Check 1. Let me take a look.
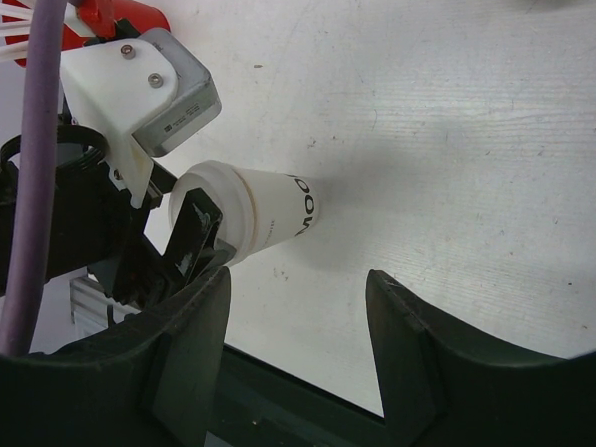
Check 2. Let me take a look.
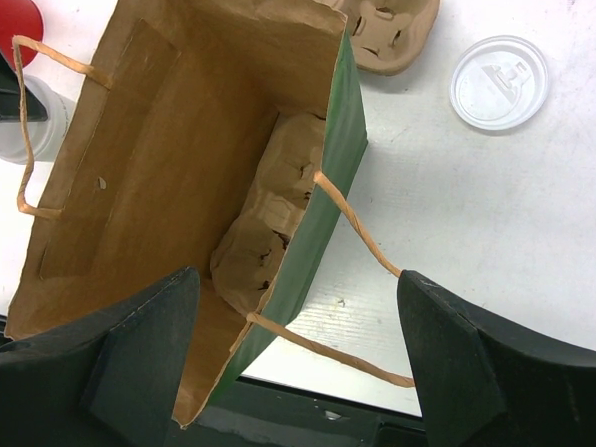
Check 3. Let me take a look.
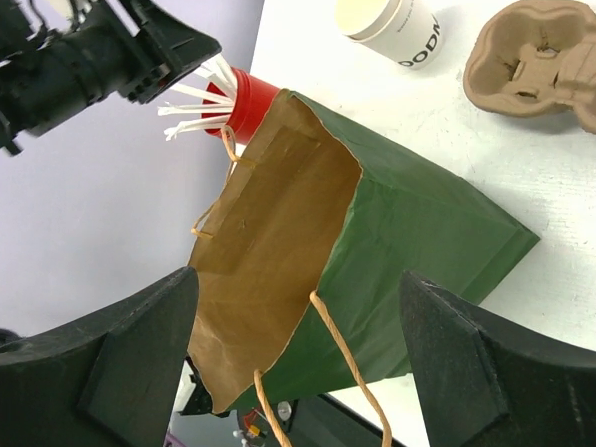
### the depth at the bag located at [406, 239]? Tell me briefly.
I'd estimate 25.0 centimeters.

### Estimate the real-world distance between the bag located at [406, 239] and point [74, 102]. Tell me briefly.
My estimate is 29.9 centimeters.

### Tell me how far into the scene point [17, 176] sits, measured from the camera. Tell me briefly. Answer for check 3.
Point [17, 176] sits about 64.7 centimeters away.

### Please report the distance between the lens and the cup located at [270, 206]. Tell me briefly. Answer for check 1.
That's 33.3 centimeters.

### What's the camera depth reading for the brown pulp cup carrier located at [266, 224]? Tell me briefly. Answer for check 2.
Maybe 42.0 centimeters.

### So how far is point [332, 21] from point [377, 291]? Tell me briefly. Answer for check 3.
I get 55.1 centimeters.

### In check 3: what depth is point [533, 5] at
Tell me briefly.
Close to 35.8 centimeters.

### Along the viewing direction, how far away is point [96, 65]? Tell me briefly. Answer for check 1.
I'd estimate 16.1 centimeters.

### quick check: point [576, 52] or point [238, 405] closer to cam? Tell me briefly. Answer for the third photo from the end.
Point [576, 52] is closer to the camera.

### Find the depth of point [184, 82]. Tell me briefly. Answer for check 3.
About 80.7 centimeters from the camera.

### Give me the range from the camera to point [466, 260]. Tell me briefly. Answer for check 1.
It's roughly 32.9 centimeters from the lens.

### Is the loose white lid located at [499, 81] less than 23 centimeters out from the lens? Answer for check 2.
no

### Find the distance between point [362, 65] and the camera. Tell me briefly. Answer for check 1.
About 36.5 centimeters from the camera.

